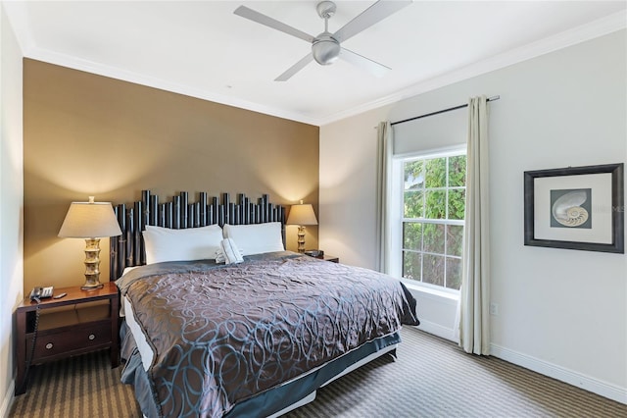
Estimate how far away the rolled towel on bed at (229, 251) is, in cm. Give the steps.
Edges: (214, 258), (243, 258)
Physical size parallel to the image plane ≈ 29.8 cm
Apparent size = 243 - 214 = 29 px
Focal length ≈ 300 px
Distance = focal length · physical size / apparent size = 300 · 29.8 / 29 = 308.3 cm
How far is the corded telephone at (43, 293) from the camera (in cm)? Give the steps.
Edges: (30, 294), (53, 292)
Physical size parallel to the image plane ≈ 18.8 cm
Apparent size = √((53 - 30)² + (294 - 292)²) = 23 px
Distance = focal length · physical size / apparent size = 300 · 18.8 / 23 = 245.2 cm
